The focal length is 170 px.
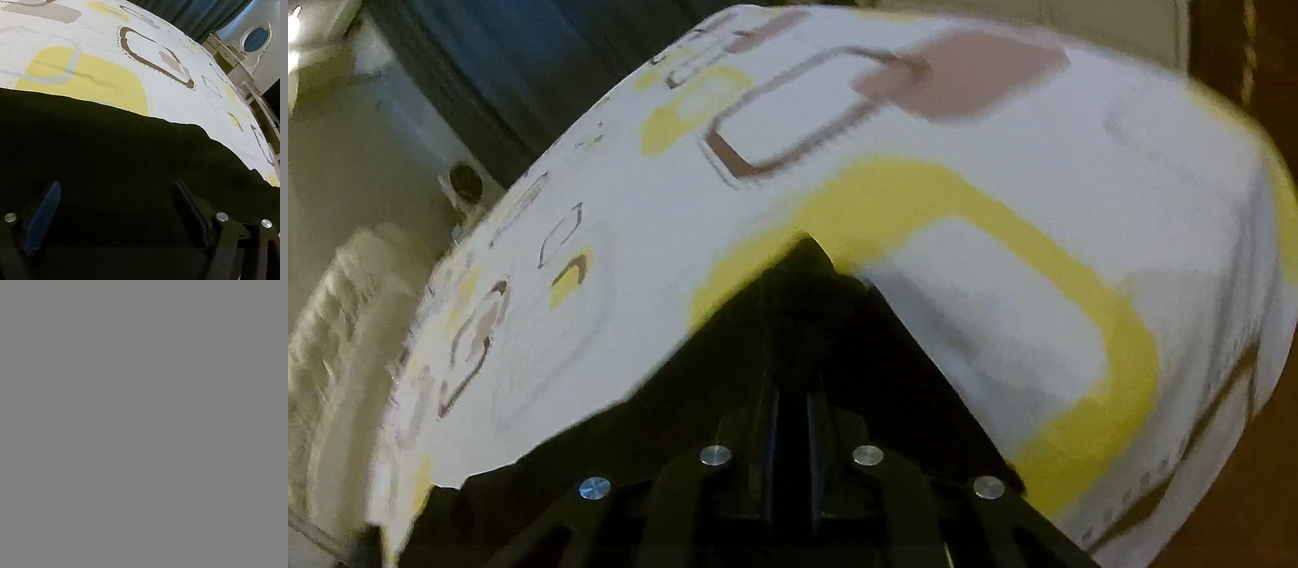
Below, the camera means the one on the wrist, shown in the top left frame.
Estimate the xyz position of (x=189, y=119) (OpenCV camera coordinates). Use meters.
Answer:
(0.095, -0.039, 0.320)

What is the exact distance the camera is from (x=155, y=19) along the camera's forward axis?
1051 millimetres

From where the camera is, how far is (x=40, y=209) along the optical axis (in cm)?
7.3

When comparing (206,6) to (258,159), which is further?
(206,6)

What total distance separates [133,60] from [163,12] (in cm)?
289.2

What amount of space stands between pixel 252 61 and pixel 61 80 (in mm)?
3008

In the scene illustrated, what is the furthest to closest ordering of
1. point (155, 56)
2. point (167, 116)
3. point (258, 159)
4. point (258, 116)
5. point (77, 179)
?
1. point (258, 116)
2. point (258, 159)
3. point (155, 56)
4. point (167, 116)
5. point (77, 179)

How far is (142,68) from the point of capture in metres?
0.338

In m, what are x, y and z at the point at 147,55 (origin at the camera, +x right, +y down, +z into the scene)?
(0.025, -0.214, 0.404)

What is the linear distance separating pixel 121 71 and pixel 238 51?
3.030 meters

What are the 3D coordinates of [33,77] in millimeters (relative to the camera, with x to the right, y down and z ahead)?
(-125, -76, 168)

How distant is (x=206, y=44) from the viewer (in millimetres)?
2682

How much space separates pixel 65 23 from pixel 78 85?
0.724 ft

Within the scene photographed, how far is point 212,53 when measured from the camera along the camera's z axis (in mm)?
2522

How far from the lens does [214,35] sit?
2541mm

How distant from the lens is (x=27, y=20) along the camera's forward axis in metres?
0.226

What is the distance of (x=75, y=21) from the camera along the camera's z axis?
0.323 metres

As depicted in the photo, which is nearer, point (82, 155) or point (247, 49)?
point (82, 155)

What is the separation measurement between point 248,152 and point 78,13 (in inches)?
26.12

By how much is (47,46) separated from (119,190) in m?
0.241

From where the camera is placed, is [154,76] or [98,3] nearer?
[154,76]

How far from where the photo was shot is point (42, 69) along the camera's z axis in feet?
0.596

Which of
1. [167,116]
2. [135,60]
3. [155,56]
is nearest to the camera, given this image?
[167,116]
